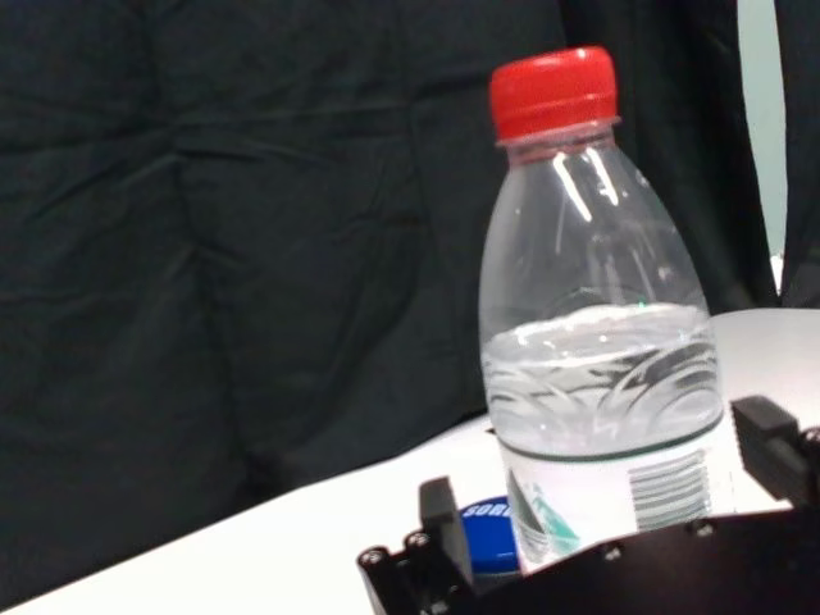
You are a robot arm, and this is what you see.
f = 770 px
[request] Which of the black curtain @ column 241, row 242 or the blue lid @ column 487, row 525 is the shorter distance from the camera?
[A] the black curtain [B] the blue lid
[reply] [B]
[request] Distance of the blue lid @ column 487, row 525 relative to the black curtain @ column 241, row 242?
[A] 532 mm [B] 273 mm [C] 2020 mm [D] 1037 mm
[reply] [B]
